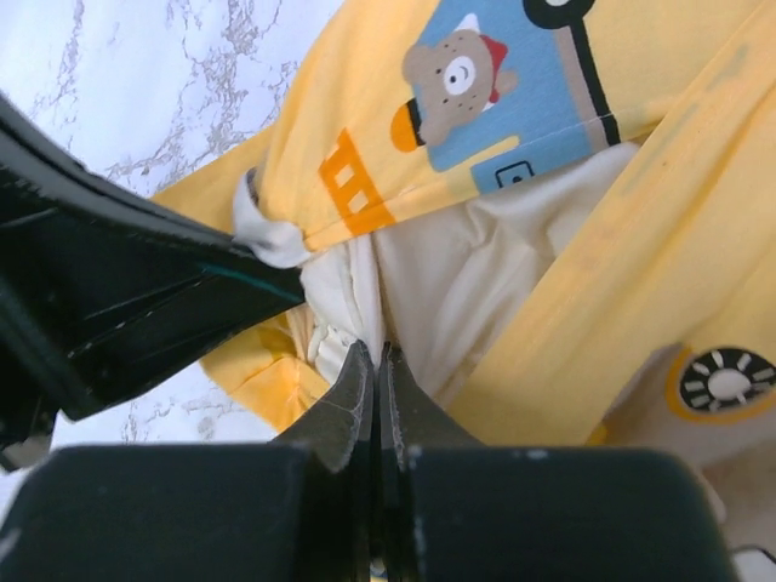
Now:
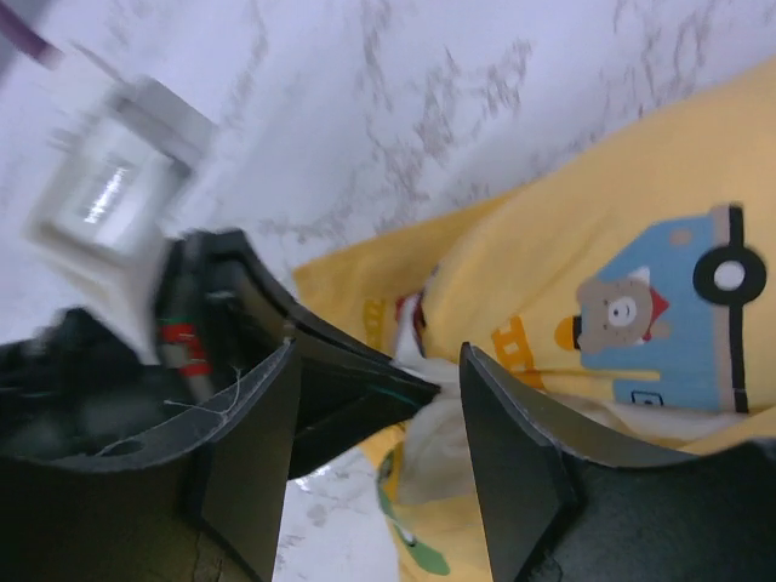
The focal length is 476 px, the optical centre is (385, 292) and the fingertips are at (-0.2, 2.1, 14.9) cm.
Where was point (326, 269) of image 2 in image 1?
[176, 188]
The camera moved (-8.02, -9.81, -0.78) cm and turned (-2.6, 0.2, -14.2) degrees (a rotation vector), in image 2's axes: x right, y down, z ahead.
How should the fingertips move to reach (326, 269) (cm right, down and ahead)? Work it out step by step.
Match in image 1: (176, 188)
Lens distortion: small
With the camera's turn undone = (176, 188) rotated by (2.6, -0.2, 14.2) degrees = (206, 116)
Parallax in y = 116 − 269 = -153 px
Pixels from centre = 116 − 292 = -176 px
Depth = (focal length × move down − pixels from centre × move ahead) / parallax = (476 × (-9.81) − (-176) × (-0.78)) / (-153) = (-4669.56 − 137.28) / (-153) = -4806.84 / (-153) = 31.4 cm
Right of the camera = (x − centre x) × depth / focal length = (326 − 385) × 31.4 / 476 = -3.9 cm
Down from the camera = (y − centre y) × depth / focal length = (269 − 292) × 31.4 / 476 = -1.5 cm
From the fingertips = (right, down, depth) − fingertips = (-3.9, -1.5, 31.4) − (-0.2, 2.1, 14.9) = (-3.7, -3.6, 16.5) cm
If I closed now, would that point be between the fingertips? no
